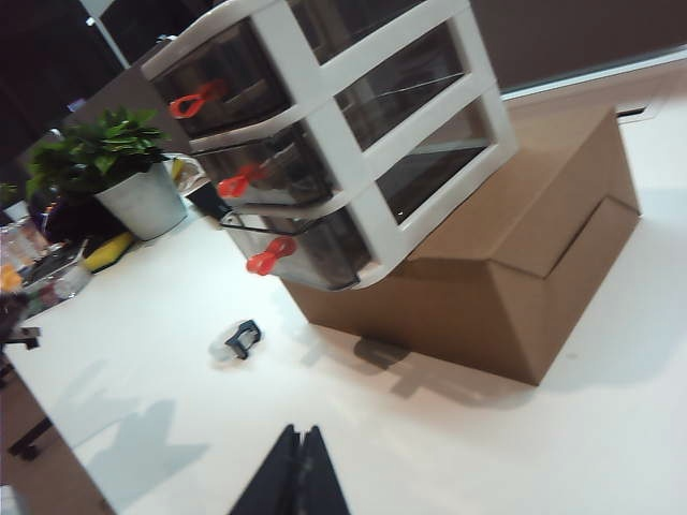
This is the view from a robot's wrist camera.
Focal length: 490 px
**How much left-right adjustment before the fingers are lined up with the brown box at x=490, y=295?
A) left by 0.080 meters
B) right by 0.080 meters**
B)

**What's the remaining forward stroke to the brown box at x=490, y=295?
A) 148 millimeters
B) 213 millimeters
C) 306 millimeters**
A)

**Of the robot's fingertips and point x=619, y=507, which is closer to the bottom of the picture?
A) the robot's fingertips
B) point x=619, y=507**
B)

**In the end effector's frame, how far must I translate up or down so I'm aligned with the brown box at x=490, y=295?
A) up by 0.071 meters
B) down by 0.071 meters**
B)

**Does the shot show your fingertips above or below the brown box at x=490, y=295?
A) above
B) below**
B)

